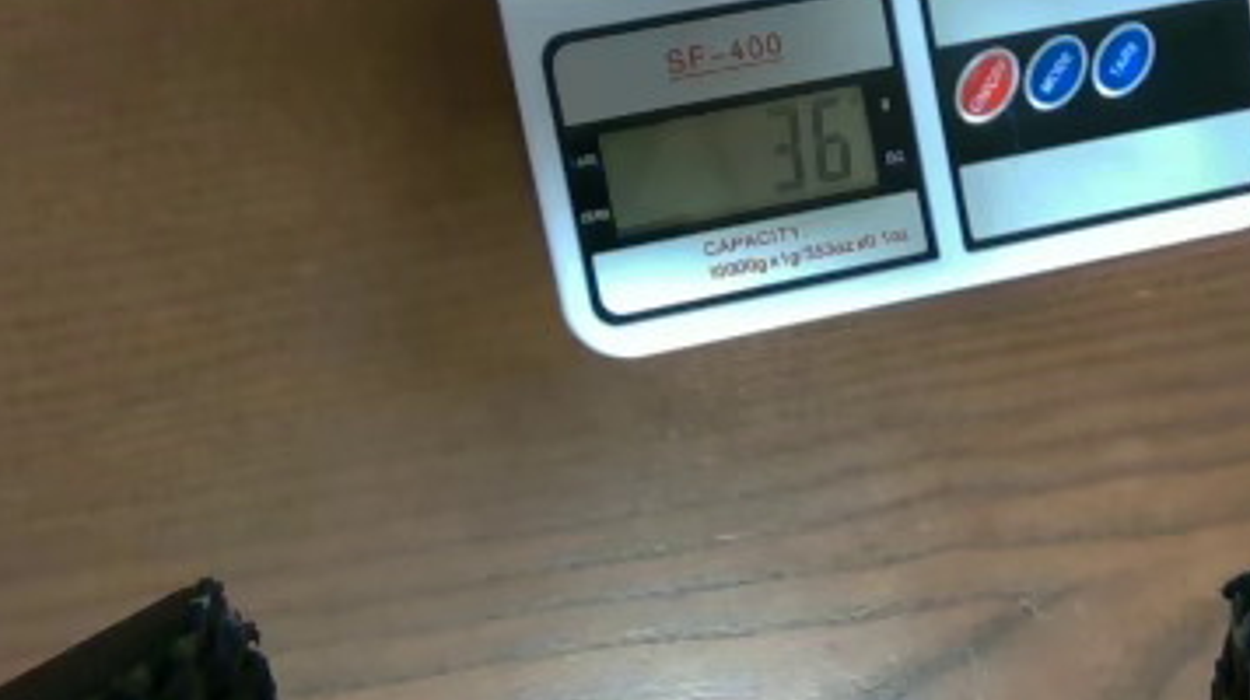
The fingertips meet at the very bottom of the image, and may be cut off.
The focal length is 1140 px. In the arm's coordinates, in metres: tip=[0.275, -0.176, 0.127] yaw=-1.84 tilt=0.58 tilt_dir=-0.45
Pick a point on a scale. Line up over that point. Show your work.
Scale: at (863, 292)
Going straight down, the gripper lands at: (661, 514)
Gap right in the picture ~ 0.037 m
Gap up in the picture ~ 0.045 m
Picture right, in the arm's axes = (cos(yaw), sin(yaw)) = (cos(-1.84), sin(-1.84)) = (-0.266, -0.964)
Picture up, in the arm's axes = (-sin(yaw), cos(yaw)) = (0.964, -0.266)
Move = gap right * picture right + gap up * picture up = 0.037 * (-0.266, -0.964) + 0.045 * (0.964, -0.266) = (0.034, -0.048) m
Goal = tip + move = (0.275, -0.176) + (0.034, -0.048) = (0.309, -0.224) m
Distance to move = sqrt(0.034**2 + (-0.048)**2) = 0.059 m
Lined up before the move (within 0.02 m)? 0.059 >= 0.02, so no
